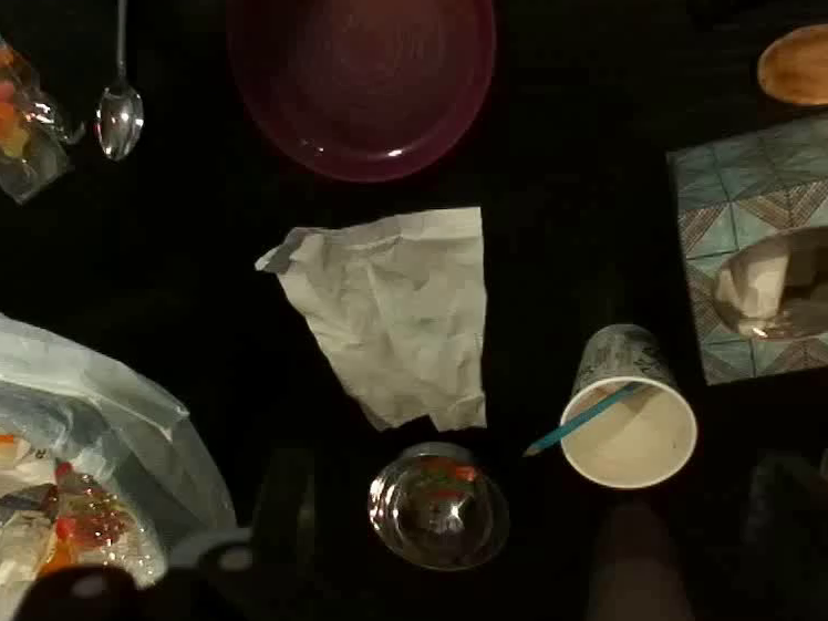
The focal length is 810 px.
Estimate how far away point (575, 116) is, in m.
0.555
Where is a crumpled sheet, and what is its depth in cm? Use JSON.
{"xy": [404, 318], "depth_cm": 64.8}
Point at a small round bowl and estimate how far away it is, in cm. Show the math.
Pixel: (422, 526)
Endpoints: (395, 460), (482, 564)
Size in pixels = √((482 - 395)² + (564 - 460)²) = 136 px
True size ≈ 11.8 cm
Depth = focal length · true size / size in pixels = 810 · 11.8 / 136 = 70.3 cm
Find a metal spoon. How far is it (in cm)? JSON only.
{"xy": [117, 121], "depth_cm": 61.5}
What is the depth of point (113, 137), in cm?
62.0
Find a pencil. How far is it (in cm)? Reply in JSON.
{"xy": [586, 417], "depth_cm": 55.2}
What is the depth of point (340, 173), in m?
0.594
